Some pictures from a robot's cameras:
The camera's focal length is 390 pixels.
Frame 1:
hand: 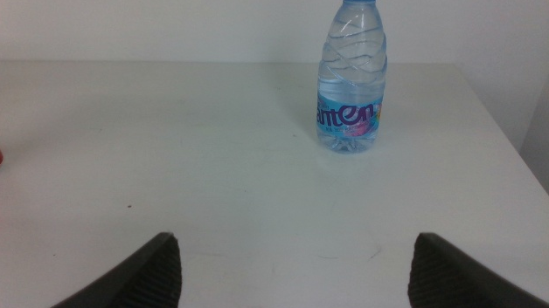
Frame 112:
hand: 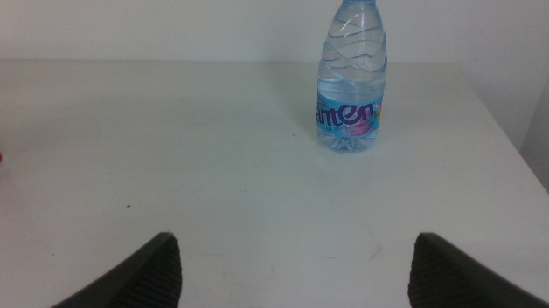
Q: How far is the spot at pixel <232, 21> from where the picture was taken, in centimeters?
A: 59.3
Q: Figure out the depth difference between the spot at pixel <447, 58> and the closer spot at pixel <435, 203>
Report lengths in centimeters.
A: 25.3
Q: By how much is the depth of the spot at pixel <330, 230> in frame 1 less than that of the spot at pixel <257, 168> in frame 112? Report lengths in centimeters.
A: 7.0
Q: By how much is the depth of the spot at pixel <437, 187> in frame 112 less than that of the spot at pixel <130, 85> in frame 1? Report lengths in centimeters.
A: 19.8
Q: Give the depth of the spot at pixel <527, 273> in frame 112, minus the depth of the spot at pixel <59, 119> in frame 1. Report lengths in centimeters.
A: -20.7
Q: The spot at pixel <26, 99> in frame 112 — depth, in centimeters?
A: 53.0
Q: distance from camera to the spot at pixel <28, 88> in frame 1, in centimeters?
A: 56.0
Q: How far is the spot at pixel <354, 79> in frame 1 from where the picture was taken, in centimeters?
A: 36.0
